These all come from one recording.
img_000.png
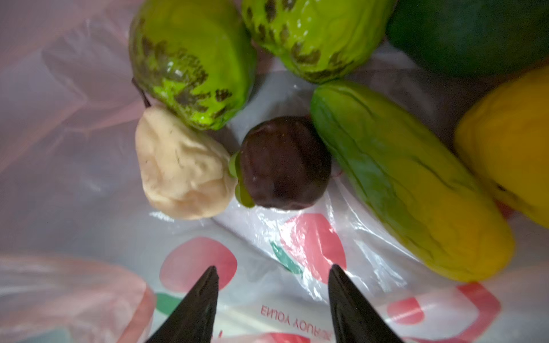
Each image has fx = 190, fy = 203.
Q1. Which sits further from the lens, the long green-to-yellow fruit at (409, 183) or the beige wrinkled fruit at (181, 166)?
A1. The beige wrinkled fruit is more distant.

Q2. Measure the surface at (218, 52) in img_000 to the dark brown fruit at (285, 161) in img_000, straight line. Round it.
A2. About 6 centimeters.

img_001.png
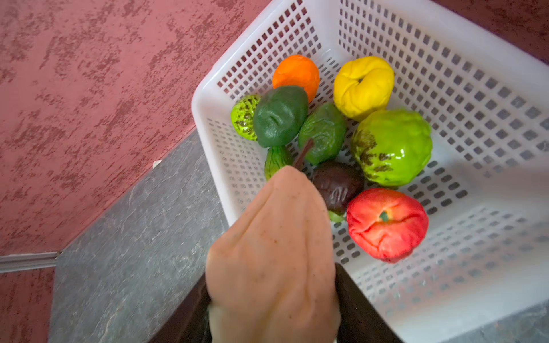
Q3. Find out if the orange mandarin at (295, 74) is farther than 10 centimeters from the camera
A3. Yes

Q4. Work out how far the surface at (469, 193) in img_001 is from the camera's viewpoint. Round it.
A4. About 20 centimeters.

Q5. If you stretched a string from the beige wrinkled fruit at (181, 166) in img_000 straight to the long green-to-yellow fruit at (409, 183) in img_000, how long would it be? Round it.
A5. Looks like 13 centimeters.

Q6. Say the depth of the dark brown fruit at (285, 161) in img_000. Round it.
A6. About 11 centimeters.

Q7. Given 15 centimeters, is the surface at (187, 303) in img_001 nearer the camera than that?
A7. Yes

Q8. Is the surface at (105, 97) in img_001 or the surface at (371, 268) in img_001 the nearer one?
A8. Closer: the surface at (371, 268) in img_001

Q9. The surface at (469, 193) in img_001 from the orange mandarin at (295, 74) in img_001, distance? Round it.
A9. 24 centimeters

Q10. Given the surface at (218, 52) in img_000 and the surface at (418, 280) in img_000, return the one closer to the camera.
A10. The nearer one is the surface at (218, 52) in img_000.

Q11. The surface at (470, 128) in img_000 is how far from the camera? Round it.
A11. Approximately 9 centimeters.

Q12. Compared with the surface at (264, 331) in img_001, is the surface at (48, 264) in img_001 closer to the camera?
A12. No

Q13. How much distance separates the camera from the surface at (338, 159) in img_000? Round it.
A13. Approximately 11 centimeters.

